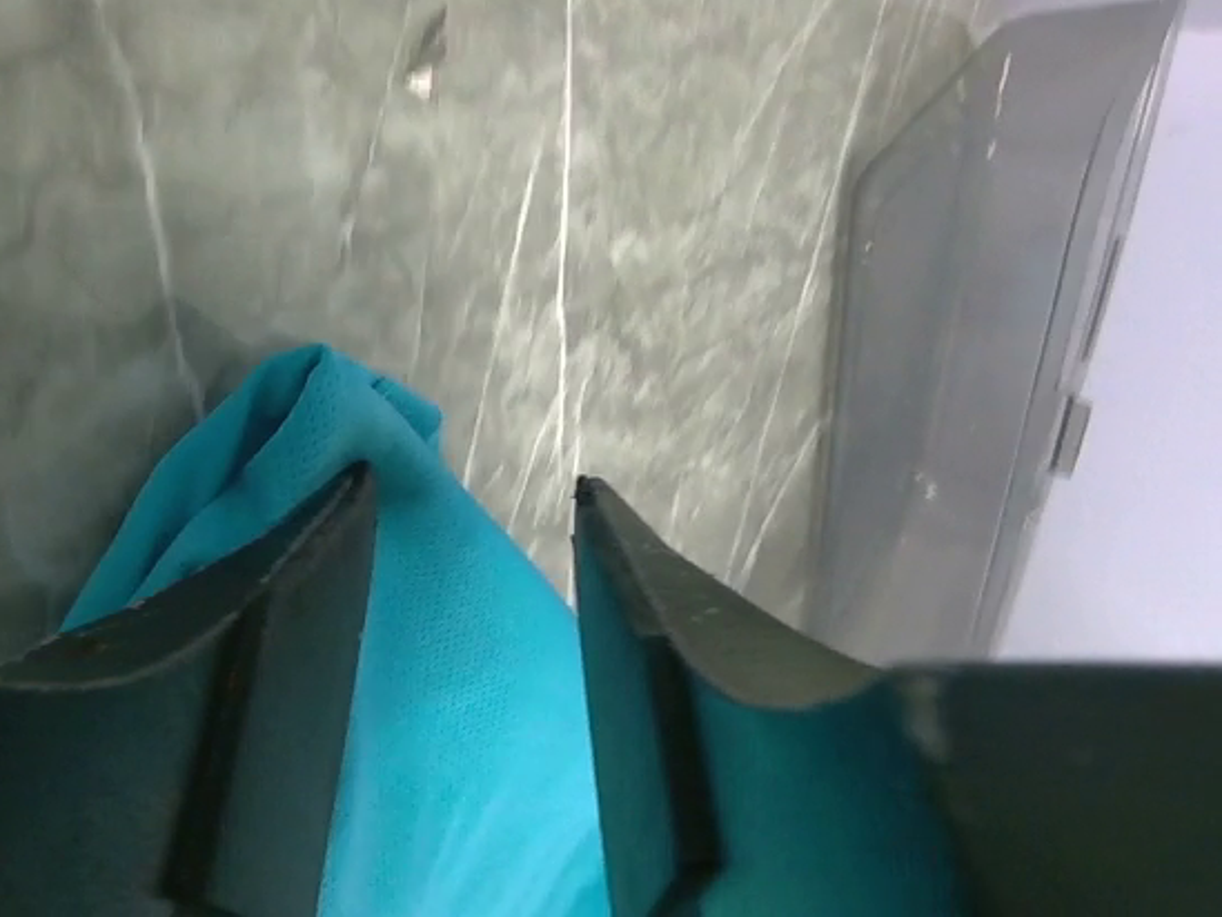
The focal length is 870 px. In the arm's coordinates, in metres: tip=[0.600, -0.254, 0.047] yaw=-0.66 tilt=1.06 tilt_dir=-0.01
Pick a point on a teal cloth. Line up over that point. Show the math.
Teal cloth: pixel (468, 806)
Going straight down, the gripper lands at: (410, 471)
Gap right in the picture ≈ 0.011 m
Gap up in the picture ≈ -0.083 m
Picture right, in the arm's axes = (cos(yaw), sin(yaw)) = (cos(-0.66), sin(-0.66)) = (0.790, -0.613)
Picture up, in the arm's axes = (-sin(yaw), cos(yaw)) = (0.613, 0.790)
Move = gap right · picture right + gap up · picture up = 0.011 · (0.790, -0.613) + (-0.083) · (0.613, 0.790) = (-0.042, -0.072) m
New position = tip + move = (0.600, -0.254) + (-0.042, -0.072) = (0.558, -0.326) m
Length of the move = √((-0.042)² + (-0.072)²) = 0.083 m
Lined up already (within 0.02 m)? 0.083 ≥ 0.02, so no
